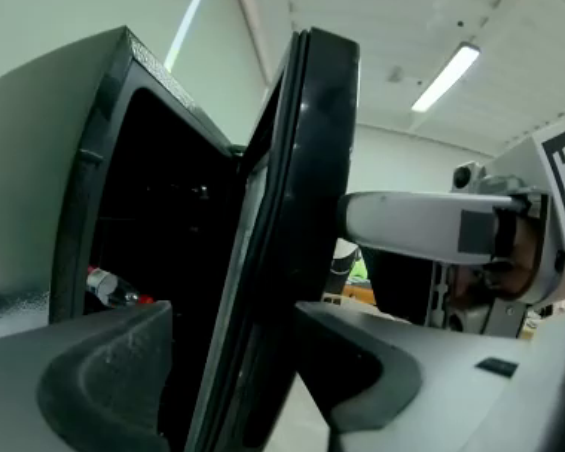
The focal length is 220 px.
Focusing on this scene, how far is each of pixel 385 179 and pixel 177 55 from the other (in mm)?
3411

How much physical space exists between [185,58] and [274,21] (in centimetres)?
132.9

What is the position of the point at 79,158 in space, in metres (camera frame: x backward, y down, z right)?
(-0.112, -0.044, -0.141)

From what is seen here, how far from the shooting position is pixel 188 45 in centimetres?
90.3

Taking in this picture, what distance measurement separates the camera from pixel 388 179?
3485 millimetres

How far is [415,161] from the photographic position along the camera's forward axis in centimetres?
345.4

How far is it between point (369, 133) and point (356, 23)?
6.601 ft

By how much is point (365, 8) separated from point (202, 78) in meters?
1.70

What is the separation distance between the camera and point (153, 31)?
2.141 ft

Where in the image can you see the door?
(296,202)

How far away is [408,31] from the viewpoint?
1647mm

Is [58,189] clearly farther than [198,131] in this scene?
No

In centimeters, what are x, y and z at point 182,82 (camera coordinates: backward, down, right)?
(-97.2, -77.4, -51.9)

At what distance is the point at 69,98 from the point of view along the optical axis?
108 millimetres

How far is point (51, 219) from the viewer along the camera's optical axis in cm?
11.0

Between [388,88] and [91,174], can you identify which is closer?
[91,174]

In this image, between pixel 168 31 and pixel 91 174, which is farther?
pixel 168 31

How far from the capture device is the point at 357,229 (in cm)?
10.8
